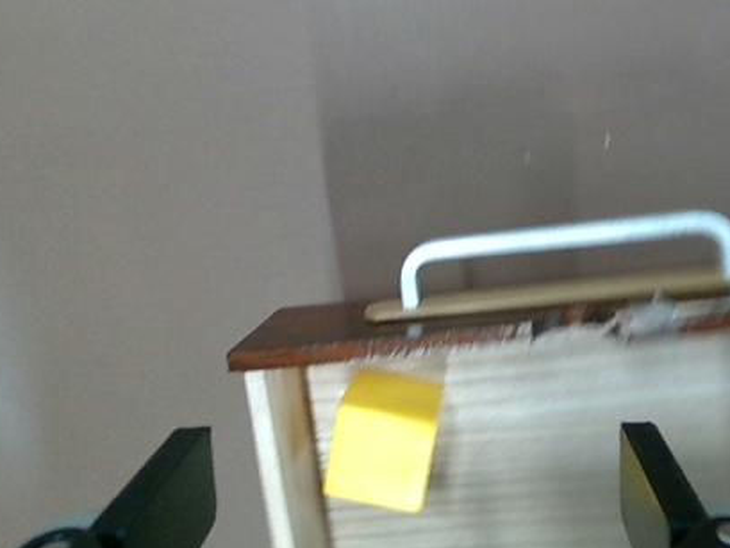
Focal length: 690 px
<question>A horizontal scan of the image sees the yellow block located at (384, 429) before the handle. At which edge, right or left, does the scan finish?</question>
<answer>right</answer>
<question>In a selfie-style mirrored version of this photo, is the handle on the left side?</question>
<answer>yes</answer>
